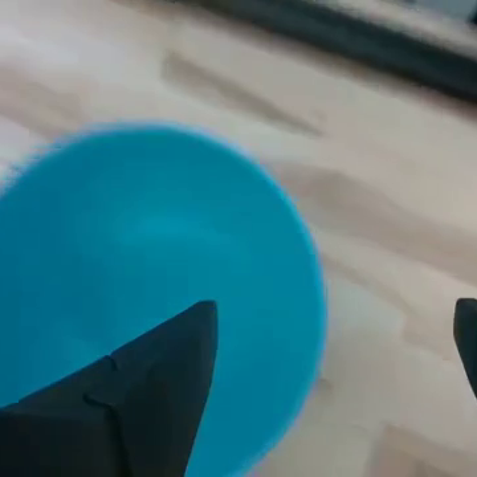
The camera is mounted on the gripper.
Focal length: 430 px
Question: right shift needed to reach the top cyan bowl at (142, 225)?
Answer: No

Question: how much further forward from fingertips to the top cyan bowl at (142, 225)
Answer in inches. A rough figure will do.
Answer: About 4 inches

